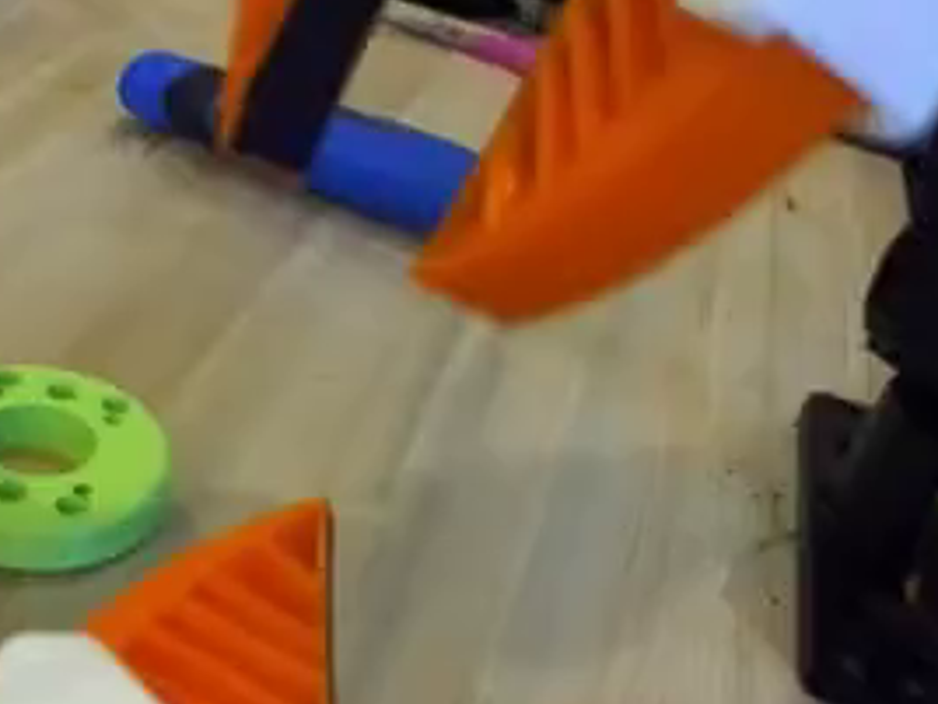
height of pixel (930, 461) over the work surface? 2.5 inches.
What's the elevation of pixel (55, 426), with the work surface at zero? 0.6 inches.
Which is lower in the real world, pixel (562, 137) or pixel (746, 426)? Pixel (746, 426).
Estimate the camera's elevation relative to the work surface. 10.9 inches.
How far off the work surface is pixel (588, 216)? 8.1 inches.
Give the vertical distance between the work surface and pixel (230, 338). 0.0 inches.
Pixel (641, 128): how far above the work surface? 8.7 inches.
